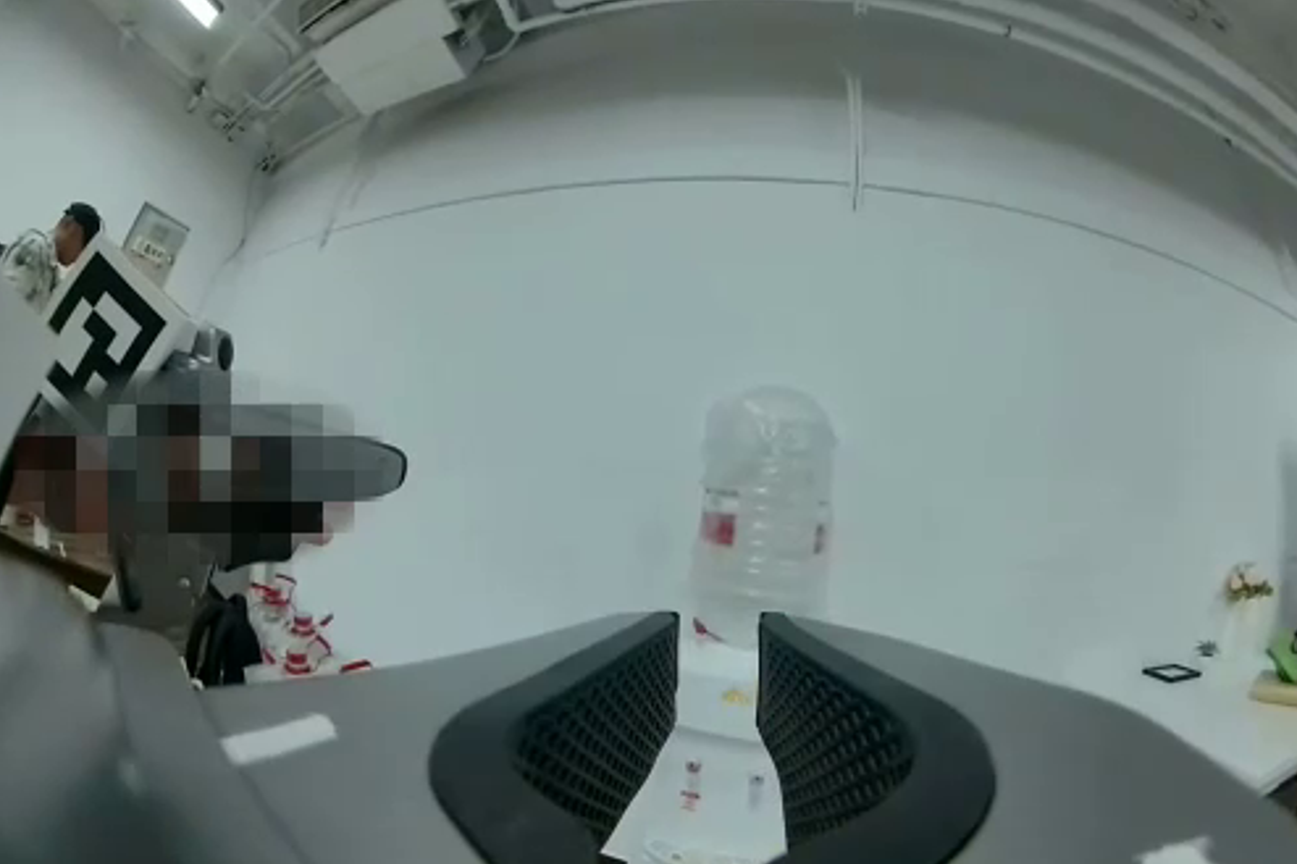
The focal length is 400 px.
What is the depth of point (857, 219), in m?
1.02
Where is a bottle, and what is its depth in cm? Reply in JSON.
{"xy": [760, 547], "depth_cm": 64.4}
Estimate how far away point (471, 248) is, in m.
1.26
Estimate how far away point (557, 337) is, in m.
1.09
